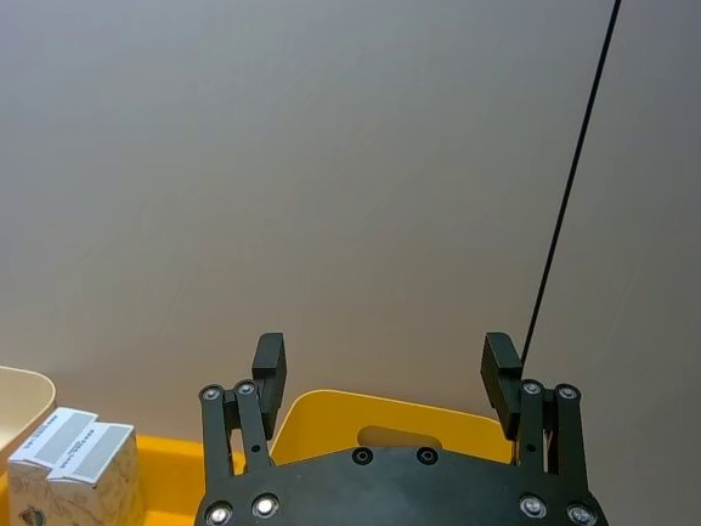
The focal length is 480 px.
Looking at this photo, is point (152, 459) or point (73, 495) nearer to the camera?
point (73, 495)

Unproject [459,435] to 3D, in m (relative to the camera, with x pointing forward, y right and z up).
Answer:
(0.442, 0.101, -0.159)

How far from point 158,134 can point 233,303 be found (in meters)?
0.156

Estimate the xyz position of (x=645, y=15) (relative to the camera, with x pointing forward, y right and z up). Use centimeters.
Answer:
(32.4, 20.6, 17.3)

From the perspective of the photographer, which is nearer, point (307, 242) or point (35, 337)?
point (307, 242)

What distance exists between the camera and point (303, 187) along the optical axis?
1.274ft

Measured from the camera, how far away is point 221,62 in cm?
36.2

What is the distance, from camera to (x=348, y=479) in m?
0.114

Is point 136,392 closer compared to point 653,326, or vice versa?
point 653,326

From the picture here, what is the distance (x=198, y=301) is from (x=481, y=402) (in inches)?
10.77

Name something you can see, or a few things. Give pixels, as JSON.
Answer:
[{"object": "black cable", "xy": [572, 168]}]

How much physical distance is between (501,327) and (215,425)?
323 mm

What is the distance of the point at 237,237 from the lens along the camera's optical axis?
408mm

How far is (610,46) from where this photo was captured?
33.3cm

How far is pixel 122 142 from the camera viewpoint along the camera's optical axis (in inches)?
15.38

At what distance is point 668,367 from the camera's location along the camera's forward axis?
1.344 feet

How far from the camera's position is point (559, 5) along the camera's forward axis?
1.074 feet

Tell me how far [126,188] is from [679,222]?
1.478 feet
